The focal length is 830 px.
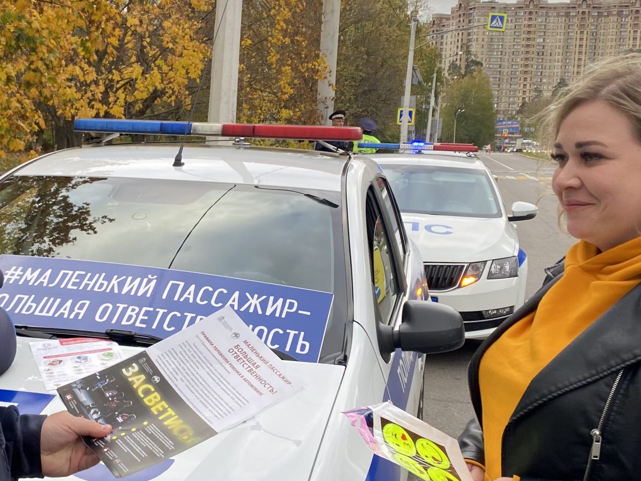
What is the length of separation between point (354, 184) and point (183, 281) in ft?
2.95

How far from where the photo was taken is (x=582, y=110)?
1563mm

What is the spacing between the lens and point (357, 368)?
2423 millimetres

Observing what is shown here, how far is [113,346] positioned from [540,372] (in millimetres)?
1372

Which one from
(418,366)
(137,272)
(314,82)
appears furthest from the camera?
(314,82)

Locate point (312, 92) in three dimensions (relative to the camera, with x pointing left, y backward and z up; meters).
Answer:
(0.19, -17.00, 3.00)

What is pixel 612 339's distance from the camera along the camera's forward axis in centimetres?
140

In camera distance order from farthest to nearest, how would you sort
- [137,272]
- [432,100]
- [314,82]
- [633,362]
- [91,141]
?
[432,100]
[314,82]
[91,141]
[137,272]
[633,362]

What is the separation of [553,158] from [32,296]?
5.67 ft

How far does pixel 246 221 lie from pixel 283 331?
0.62 meters

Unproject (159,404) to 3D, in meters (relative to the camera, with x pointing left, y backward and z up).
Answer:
(0.32, -1.62, -0.32)

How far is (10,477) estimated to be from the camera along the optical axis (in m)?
1.23

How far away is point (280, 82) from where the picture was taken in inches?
612

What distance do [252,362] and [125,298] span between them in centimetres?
97

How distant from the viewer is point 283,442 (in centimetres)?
201

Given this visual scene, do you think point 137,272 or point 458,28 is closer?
point 137,272

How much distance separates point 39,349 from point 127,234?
2.15 feet

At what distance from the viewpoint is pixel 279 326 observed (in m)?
2.53

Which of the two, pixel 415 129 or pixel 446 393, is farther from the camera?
pixel 415 129

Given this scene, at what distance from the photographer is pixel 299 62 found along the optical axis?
1578cm

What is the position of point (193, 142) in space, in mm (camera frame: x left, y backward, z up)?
(591, -3798, 451)

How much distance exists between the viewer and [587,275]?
5.23 feet
